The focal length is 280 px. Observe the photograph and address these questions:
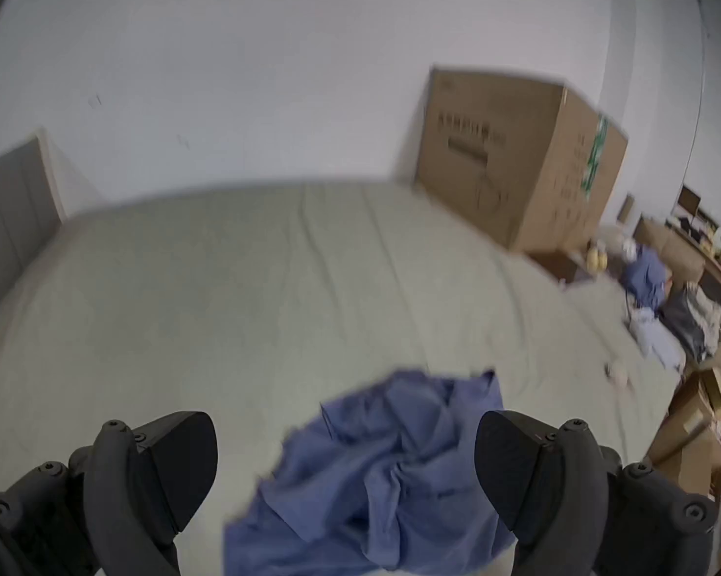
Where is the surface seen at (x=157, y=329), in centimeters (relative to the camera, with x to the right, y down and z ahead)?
(-32.9, 6.9, 36.8)

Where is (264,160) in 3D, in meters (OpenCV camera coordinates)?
(-0.346, -0.465, 0.902)

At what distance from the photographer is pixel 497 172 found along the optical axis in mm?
722

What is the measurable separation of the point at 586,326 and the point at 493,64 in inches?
45.02

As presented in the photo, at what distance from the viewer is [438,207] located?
35.96 inches

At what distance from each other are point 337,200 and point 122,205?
0.774 meters

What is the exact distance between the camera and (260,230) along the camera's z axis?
0.638 meters

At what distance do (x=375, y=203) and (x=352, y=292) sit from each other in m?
0.450

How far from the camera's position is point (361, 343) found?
41.5 centimetres

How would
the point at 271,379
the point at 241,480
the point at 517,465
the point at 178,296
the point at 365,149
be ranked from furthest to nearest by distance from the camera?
the point at 365,149 → the point at 178,296 → the point at 271,379 → the point at 241,480 → the point at 517,465

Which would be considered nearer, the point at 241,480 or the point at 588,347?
the point at 241,480

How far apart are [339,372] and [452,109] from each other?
95.5 centimetres

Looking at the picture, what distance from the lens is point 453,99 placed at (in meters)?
0.811

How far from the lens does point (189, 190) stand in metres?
0.845

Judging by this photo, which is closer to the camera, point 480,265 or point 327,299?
point 327,299

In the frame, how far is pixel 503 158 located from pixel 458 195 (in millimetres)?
237

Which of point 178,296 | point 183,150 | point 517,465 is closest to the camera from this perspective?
point 517,465

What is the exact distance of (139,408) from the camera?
0.870ft

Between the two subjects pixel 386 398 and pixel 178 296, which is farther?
pixel 178 296

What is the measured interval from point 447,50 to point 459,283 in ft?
3.200

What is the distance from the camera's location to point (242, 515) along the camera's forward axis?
20.7cm

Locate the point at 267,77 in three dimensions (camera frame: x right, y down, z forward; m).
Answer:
(-0.302, -0.701, 0.712)

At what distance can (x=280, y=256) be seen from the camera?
0.561 meters
